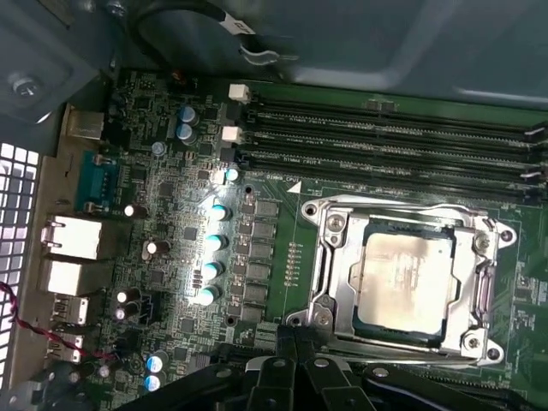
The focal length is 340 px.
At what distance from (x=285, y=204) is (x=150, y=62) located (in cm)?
10.1

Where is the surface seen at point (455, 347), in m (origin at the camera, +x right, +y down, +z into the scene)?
(0.085, 0.064, 0.157)

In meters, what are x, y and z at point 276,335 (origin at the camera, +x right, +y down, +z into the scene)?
(0.002, 0.062, 0.168)

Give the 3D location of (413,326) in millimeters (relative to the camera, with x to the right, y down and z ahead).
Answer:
(65, 54, 157)

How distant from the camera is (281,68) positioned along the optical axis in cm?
16.8

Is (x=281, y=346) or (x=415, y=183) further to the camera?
(x=415, y=183)

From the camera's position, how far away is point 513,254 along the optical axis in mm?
163

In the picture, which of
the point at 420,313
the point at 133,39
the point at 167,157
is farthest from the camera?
the point at 167,157

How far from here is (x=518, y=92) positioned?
6.16 inches

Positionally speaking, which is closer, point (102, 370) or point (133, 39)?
point (133, 39)

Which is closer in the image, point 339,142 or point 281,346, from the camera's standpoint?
point 281,346

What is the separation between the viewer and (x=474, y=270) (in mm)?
157

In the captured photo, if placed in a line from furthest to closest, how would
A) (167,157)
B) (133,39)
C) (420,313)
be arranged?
(167,157)
(420,313)
(133,39)

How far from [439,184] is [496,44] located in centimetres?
6.4

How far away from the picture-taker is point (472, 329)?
0.157 metres

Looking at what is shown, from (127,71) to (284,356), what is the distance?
0.539ft

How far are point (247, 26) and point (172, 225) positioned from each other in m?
0.101

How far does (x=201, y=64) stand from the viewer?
16.9 cm

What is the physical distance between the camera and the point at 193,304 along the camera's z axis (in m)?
0.173

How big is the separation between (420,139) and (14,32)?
0.165 m

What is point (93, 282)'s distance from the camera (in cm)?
16.1

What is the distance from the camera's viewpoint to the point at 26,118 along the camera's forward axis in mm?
130

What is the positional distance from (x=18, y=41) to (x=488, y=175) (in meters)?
0.195
